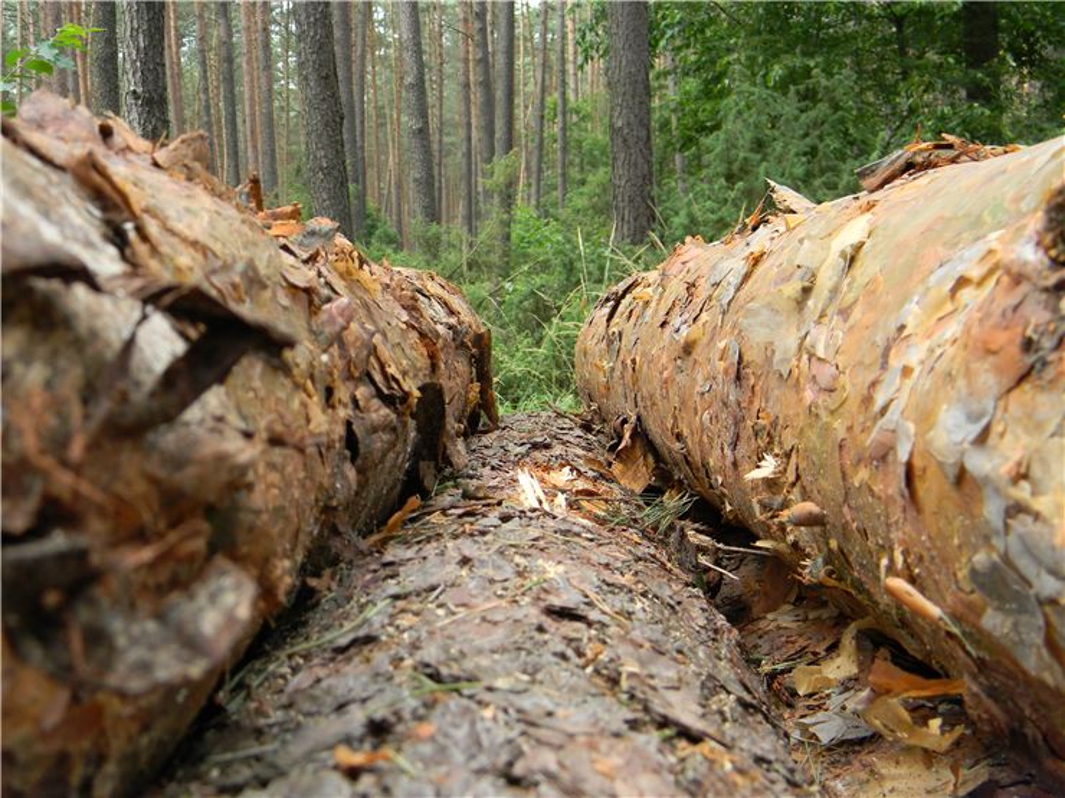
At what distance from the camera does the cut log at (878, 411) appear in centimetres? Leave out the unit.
71.1

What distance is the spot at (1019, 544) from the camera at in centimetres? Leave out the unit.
67.8

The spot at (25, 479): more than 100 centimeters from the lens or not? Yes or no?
No

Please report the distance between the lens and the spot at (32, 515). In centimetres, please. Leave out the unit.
64.8

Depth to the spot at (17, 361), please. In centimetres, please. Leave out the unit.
65.3

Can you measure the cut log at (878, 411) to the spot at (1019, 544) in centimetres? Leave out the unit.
10.8

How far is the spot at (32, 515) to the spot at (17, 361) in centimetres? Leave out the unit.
8.4

